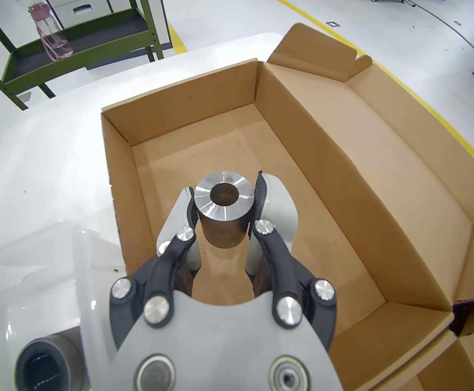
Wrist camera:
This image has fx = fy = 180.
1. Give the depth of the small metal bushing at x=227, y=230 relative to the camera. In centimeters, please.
11.2 centimeters
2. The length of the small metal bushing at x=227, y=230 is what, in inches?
2.2 inches
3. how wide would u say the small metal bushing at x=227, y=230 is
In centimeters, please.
3.2 centimeters
